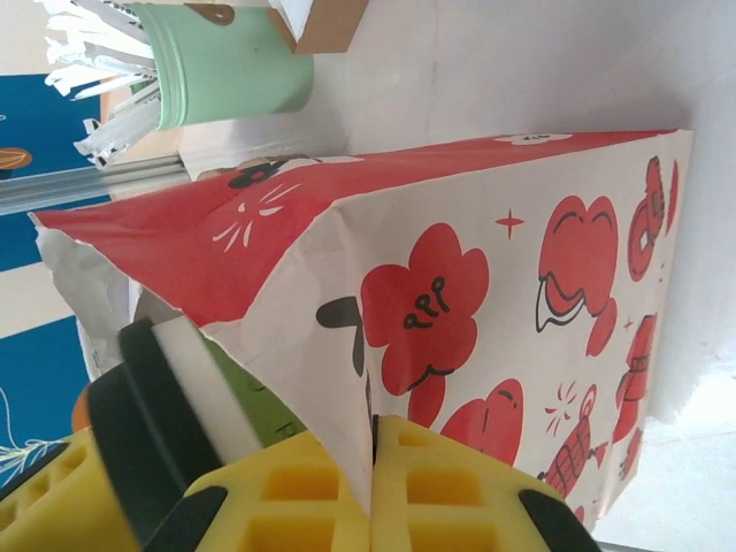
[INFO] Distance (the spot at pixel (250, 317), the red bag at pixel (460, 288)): 2.4 in.
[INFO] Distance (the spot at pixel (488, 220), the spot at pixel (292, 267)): 2.4 in.
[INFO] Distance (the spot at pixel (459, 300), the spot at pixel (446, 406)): 1.2 in.
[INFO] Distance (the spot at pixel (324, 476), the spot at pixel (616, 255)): 6.4 in.
